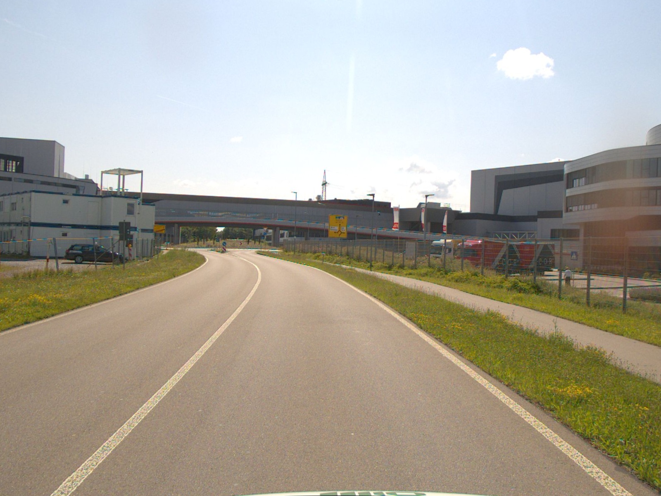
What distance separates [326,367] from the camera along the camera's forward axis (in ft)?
27.7

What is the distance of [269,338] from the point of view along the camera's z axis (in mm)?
10916

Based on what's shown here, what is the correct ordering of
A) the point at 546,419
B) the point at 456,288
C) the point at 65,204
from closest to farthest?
the point at 546,419 → the point at 456,288 → the point at 65,204

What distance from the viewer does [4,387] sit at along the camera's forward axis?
7.21 m

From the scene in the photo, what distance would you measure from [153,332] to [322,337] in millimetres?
3043

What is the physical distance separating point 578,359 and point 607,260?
11094mm

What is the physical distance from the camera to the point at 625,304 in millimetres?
18242

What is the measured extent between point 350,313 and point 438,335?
11.8ft

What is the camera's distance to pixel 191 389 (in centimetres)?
724

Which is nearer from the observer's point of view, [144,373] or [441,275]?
[144,373]

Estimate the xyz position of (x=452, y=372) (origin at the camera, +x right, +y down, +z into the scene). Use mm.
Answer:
(1516, 1466, 8252)

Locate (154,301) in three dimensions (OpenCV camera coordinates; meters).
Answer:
(-4.74, 1.36, 18.02)

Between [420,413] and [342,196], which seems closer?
[420,413]

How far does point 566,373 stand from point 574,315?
9.43m

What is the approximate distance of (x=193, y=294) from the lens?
20.3 meters

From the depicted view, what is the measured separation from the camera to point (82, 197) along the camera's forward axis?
6094 cm

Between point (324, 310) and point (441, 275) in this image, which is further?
point (441, 275)

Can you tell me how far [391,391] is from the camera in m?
7.10

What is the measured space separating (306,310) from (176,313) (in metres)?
2.99

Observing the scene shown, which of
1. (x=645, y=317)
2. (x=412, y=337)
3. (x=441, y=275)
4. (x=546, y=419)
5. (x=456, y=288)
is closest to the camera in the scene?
(x=546, y=419)

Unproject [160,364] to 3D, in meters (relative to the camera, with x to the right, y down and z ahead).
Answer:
(-2.19, 1.43, 8.64)

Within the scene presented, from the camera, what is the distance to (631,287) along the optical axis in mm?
17930

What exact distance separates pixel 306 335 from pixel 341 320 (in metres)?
2.54
